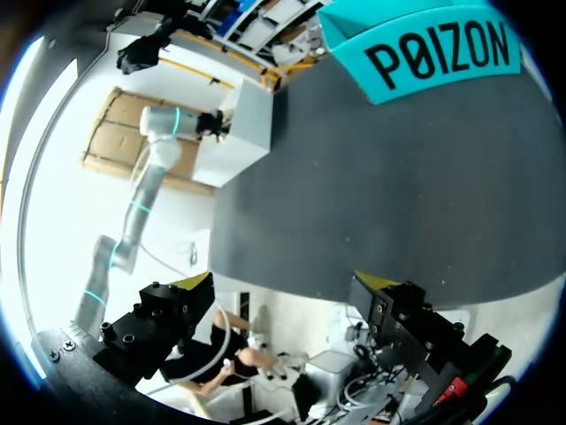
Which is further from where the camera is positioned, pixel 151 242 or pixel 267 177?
pixel 151 242

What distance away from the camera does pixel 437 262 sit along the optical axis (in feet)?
0.607

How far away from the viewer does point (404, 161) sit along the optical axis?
24.9cm

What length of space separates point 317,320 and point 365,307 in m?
1.266

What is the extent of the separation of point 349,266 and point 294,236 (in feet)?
0.483

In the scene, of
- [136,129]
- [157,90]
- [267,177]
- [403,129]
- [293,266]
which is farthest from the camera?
[157,90]

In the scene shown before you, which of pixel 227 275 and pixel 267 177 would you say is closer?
pixel 267 177

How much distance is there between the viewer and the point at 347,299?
0.914ft

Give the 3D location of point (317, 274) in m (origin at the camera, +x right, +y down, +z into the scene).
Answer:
(0.063, 0.124, 0.340)

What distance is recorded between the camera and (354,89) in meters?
0.349

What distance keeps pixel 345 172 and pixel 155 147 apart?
1.796ft

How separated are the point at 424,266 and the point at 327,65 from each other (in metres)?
0.573

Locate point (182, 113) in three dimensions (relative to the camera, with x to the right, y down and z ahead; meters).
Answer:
(-0.333, -0.316, 0.494)

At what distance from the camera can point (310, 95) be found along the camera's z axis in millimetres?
463

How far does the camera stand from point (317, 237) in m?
0.358

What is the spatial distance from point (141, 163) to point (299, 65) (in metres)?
1.892

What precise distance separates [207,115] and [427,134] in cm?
64.5

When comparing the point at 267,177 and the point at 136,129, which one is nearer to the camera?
the point at 267,177

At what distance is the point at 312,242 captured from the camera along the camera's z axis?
0.365 meters

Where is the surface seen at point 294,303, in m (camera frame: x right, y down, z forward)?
(0.084, 0.710, 1.303)

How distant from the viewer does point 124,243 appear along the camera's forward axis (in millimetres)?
418

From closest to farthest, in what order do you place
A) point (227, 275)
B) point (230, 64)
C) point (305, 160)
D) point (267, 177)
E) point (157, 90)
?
point (305, 160) < point (267, 177) < point (227, 275) < point (157, 90) < point (230, 64)

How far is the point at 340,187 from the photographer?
0.340m
